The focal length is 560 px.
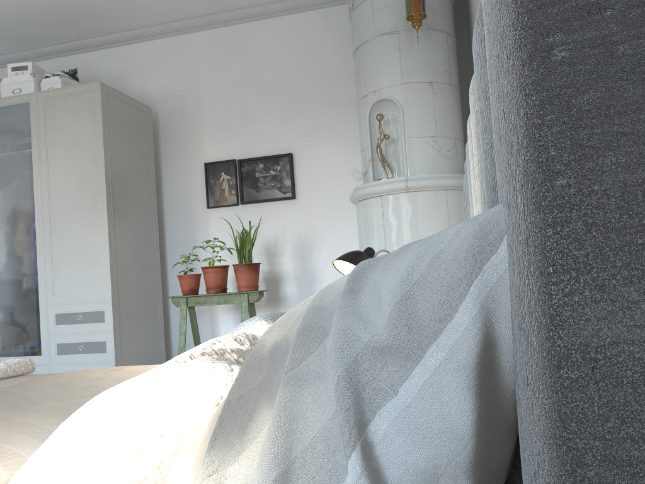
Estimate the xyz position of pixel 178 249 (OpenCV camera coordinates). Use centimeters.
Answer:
(-109, -2, 421)

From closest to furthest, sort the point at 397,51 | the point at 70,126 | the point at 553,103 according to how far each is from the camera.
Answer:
the point at 553,103 → the point at 397,51 → the point at 70,126

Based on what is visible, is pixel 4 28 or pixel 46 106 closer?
pixel 46 106

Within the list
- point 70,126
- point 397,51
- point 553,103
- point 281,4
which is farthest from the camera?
point 281,4

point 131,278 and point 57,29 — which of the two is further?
point 57,29

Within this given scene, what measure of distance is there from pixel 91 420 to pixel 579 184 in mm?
716

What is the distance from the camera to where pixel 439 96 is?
3.14 metres

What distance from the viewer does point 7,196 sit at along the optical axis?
5.87 metres

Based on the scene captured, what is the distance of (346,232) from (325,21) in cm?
152

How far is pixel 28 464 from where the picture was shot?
2.34 feet

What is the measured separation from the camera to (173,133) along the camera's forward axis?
4.25 meters

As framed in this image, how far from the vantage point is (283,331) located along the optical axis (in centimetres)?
52

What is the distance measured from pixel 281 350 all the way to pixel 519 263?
242 millimetres

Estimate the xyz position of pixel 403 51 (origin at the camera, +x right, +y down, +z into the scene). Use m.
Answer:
(0.45, -1.12, 3.13)

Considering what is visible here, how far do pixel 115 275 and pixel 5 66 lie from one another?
2.37 meters

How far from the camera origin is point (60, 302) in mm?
3584

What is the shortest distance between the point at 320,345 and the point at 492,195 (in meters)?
0.19

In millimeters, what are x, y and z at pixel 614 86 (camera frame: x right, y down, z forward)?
(139, -79, 266)

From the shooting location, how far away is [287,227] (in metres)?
4.02

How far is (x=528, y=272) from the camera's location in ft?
0.95

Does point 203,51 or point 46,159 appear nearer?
point 46,159

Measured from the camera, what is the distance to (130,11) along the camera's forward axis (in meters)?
3.98

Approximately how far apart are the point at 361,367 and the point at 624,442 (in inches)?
7.1
